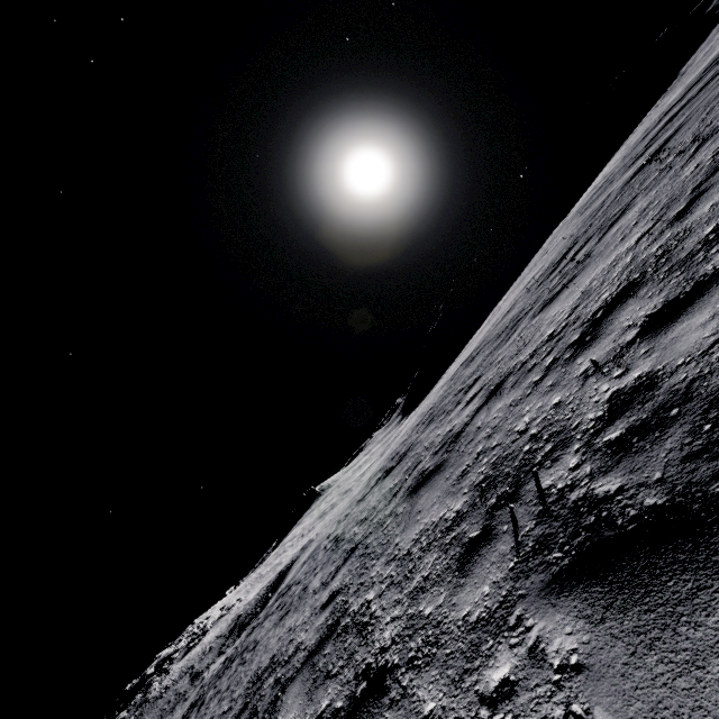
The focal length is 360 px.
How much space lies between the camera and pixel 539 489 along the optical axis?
2.58 meters

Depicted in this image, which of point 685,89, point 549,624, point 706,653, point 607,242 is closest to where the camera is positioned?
point 706,653

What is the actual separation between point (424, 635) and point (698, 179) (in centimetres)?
548

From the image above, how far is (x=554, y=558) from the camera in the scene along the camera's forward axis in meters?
2.01

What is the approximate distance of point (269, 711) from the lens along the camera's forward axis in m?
4.52

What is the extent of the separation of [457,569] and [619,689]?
5.18 ft

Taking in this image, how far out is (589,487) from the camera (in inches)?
85.1

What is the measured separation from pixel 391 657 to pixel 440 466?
2778 mm

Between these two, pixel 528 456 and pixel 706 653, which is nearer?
pixel 706 653

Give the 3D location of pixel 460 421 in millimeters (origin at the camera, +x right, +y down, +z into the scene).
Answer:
(1733, 1074, 6195)

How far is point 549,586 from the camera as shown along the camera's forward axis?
6.23 feet

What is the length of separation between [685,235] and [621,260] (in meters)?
1.16

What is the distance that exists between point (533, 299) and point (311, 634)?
7944 millimetres

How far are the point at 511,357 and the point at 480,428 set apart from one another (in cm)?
190

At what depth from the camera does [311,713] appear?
333cm

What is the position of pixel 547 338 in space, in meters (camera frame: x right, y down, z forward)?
(2.59, -0.29, 4.96)

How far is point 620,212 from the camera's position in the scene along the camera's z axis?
6.64 meters

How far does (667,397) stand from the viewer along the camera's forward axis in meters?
2.11

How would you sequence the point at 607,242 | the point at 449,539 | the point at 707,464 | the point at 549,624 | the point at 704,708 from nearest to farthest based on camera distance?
1. the point at 704,708
2. the point at 707,464
3. the point at 549,624
4. the point at 449,539
5. the point at 607,242

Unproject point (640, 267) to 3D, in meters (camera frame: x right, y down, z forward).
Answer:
(2.91, -0.95, 3.71)

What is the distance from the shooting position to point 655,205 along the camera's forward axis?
490 cm

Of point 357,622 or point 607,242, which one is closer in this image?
point 357,622

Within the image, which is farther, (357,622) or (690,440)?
(357,622)
